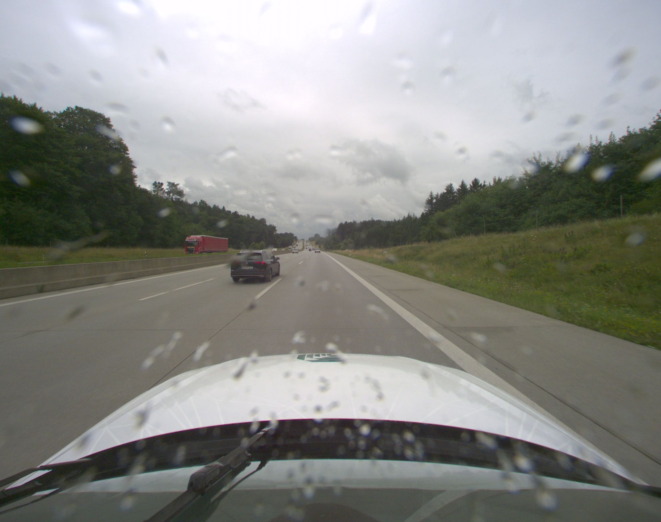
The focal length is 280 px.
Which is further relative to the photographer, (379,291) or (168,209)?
(168,209)

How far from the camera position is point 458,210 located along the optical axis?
46533mm

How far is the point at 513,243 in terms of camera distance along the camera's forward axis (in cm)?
1919

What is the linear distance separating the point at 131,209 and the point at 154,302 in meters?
67.4

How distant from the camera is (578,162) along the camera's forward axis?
33.4 m

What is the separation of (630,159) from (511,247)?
20.0 metres

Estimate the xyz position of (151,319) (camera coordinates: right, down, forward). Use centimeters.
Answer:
(-388, 125, 602)

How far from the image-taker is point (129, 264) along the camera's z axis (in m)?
15.2

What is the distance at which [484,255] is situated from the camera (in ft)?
65.6

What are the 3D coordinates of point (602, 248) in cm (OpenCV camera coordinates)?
(1136, -53, 1258)

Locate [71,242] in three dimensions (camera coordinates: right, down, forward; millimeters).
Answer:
(-45151, -3213, 47134)

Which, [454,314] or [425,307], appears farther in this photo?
[425,307]

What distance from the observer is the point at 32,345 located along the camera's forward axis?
442 centimetres

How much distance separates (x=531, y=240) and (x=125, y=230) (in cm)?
6769

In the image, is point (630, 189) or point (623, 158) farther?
point (623, 158)

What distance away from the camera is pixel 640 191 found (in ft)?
81.4

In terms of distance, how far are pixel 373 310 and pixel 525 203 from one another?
120 feet

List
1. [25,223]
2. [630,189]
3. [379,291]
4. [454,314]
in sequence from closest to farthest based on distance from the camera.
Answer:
[454,314], [379,291], [630,189], [25,223]

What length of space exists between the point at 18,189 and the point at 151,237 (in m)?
29.5

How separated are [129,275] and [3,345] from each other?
1220cm

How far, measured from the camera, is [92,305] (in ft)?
24.9

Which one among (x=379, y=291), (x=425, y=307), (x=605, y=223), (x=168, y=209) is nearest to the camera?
(x=425, y=307)

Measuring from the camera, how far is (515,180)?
1451 inches
